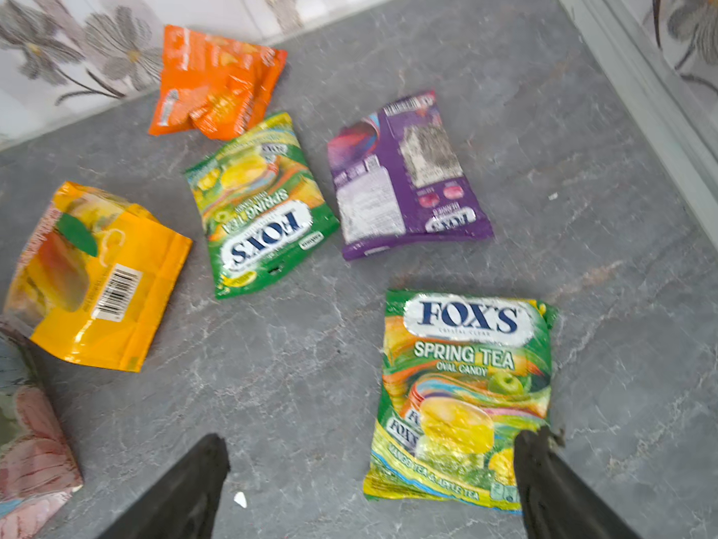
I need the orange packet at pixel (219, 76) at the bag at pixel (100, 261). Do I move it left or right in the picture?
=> left
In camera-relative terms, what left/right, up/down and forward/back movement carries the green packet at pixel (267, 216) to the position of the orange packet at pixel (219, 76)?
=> 74 millimeters left, 161 millimeters up and 65 millimeters forward
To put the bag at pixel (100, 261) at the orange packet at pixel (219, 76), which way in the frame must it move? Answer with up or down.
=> up
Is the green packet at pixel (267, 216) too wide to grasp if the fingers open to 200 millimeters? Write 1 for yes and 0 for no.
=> 0
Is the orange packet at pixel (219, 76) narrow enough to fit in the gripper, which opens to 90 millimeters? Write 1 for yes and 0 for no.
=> 0
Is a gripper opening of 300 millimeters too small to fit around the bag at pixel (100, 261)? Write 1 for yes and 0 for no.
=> 0
